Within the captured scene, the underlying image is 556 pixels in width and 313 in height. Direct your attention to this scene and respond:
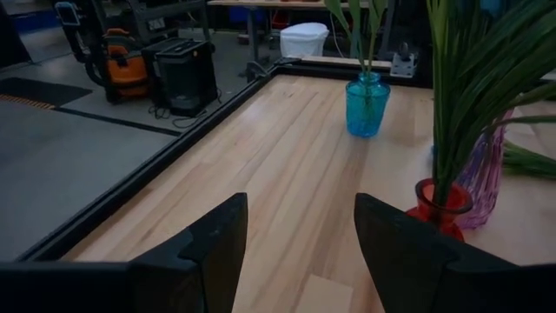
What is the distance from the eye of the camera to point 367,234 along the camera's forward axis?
0.095m

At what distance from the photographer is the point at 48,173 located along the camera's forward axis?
1.765 meters

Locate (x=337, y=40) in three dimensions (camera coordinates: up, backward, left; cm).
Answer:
(127.7, -301.9, -62.0)

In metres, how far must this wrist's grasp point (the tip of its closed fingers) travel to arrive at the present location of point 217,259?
0.048

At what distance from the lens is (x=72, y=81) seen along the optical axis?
3.146 m

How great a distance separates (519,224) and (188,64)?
2.276m

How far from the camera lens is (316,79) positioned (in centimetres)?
70.7

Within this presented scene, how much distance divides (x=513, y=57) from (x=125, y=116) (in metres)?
2.668

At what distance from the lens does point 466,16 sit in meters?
0.155

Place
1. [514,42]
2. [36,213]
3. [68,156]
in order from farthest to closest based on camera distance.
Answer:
[68,156] → [36,213] → [514,42]

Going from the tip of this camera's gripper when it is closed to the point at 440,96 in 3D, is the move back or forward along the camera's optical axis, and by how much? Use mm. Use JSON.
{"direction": "forward", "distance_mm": 61}

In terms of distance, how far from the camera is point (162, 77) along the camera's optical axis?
2310 mm

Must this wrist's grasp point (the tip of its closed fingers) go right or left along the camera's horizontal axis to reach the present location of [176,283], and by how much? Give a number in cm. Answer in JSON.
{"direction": "left", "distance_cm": 2.8}

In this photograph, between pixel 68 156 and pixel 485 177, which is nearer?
pixel 485 177

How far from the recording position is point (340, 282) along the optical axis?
26.6 centimetres

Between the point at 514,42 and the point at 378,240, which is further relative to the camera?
the point at 514,42

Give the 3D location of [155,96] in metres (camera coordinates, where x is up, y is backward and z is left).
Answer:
(0.558, -2.485, 1.108)

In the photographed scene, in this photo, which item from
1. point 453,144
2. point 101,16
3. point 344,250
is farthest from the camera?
point 101,16

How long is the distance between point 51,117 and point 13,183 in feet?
3.130

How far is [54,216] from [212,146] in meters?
1.496

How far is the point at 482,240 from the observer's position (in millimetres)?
297

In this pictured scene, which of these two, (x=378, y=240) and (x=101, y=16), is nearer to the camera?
(x=378, y=240)

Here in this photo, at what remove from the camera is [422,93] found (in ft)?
2.020

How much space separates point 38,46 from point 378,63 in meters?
4.400

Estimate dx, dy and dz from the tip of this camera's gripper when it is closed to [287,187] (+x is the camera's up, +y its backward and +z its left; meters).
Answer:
(-0.019, -0.271, -0.001)

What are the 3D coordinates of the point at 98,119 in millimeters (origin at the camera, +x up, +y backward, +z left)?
(334, -2361, 1535)

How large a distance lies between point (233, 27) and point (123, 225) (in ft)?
13.960
